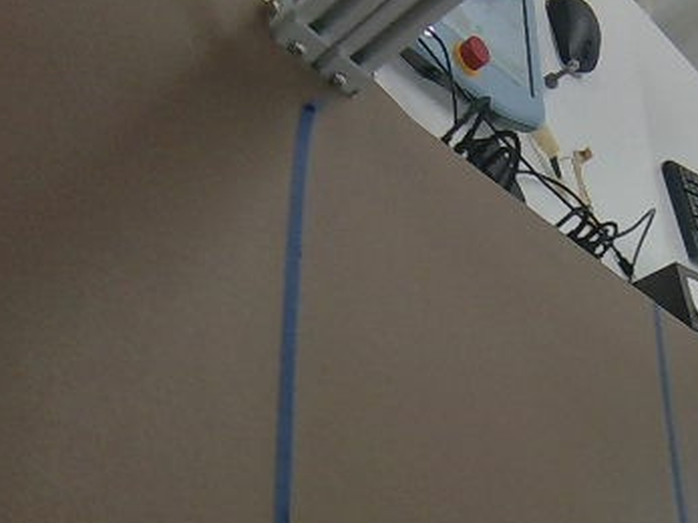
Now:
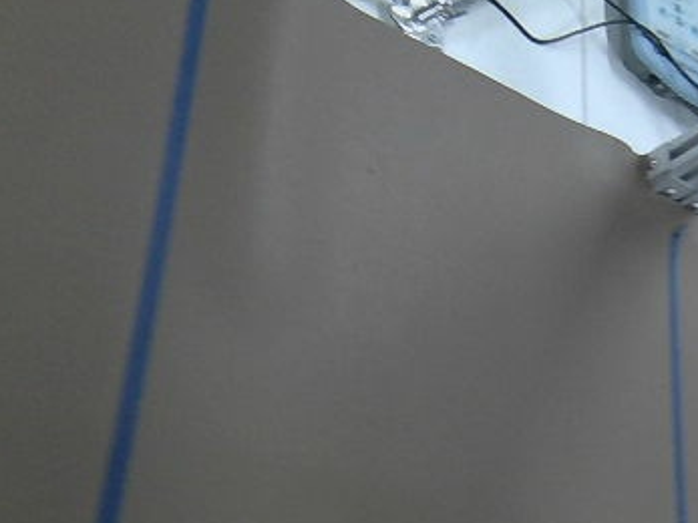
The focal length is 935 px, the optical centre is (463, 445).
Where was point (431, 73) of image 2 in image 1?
out of view
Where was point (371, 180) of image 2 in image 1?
out of view
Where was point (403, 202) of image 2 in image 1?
out of view
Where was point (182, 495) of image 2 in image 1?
out of view
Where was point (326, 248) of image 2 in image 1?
out of view
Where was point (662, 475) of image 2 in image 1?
[257, 403]
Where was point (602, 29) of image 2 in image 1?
out of view
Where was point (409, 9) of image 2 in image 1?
out of view
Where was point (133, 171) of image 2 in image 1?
out of view
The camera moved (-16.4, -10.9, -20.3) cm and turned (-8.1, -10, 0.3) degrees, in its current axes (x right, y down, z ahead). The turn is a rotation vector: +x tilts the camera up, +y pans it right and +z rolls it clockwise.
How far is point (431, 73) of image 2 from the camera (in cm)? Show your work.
In image 1: out of view, so can't triangulate
Estimated depth ≈ 62.7 cm
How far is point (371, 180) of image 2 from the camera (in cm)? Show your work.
In image 1: out of view, so can't triangulate
Estimated depth ≈ 57.2 cm
